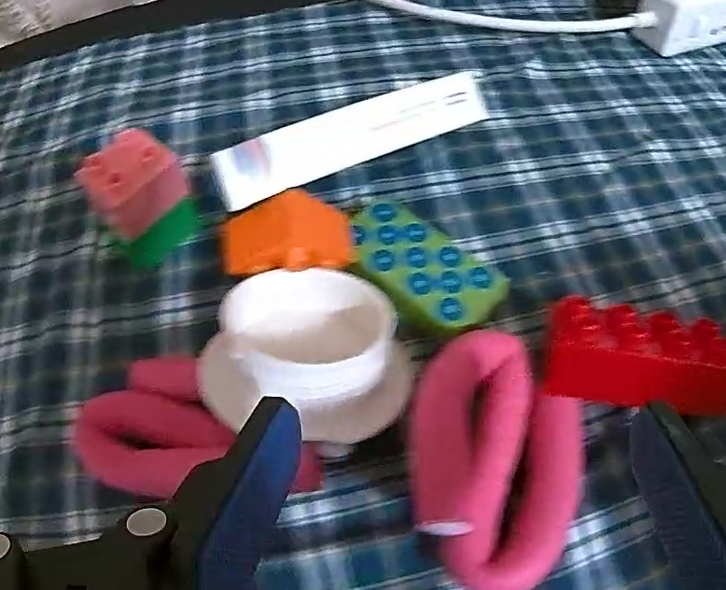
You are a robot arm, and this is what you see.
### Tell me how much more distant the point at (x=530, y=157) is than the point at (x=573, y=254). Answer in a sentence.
The camera's distance to the point at (x=530, y=157) is greater than its distance to the point at (x=573, y=254) by 3.4 centimetres.

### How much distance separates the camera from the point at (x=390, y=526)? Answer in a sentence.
The estimated depth of the point at (x=390, y=526) from the camera is 15.9 centimetres.

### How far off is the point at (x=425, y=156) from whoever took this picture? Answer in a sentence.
Seen from the camera, the point at (x=425, y=156) lies at a depth of 25.0 centimetres.

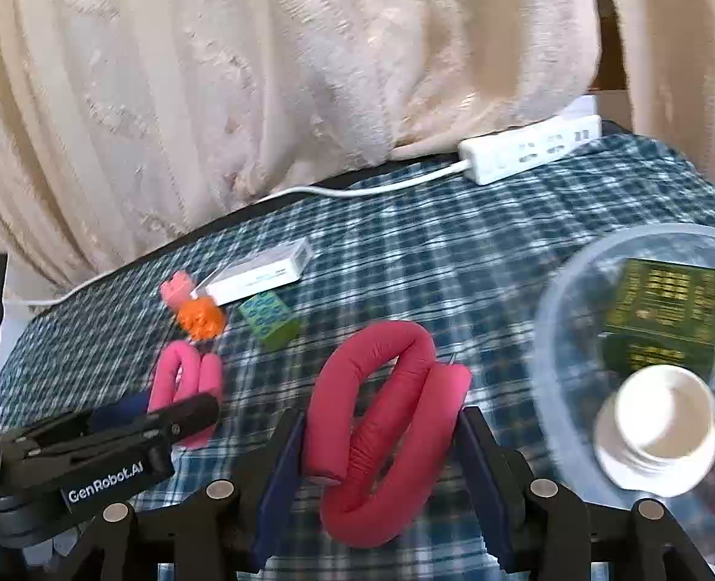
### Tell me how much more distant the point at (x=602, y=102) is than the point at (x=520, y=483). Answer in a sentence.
The camera's distance to the point at (x=602, y=102) is greater than its distance to the point at (x=520, y=483) by 33.3 centimetres.

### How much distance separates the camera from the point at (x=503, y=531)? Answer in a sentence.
The estimated depth of the point at (x=503, y=531) from the camera is 6.1 centimetres.

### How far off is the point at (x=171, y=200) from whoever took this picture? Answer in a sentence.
Seen from the camera, the point at (x=171, y=200) lies at a depth of 49.9 centimetres.

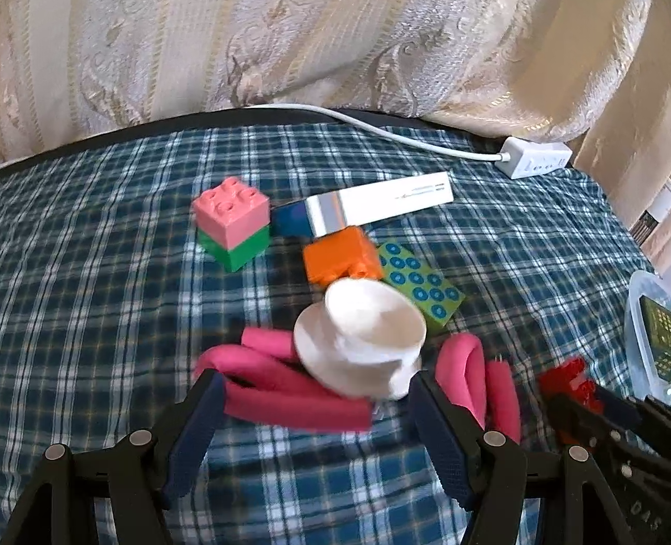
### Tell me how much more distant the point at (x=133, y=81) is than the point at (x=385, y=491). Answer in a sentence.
The camera's distance to the point at (x=133, y=81) is greater than its distance to the point at (x=385, y=491) by 12.9 centimetres.

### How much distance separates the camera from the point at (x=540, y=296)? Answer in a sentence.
The estimated depth of the point at (x=540, y=296) from the camera is 20.9 centimetres.

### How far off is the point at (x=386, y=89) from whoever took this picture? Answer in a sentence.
Seen from the camera, the point at (x=386, y=89) lies at a depth of 30.1 centimetres.

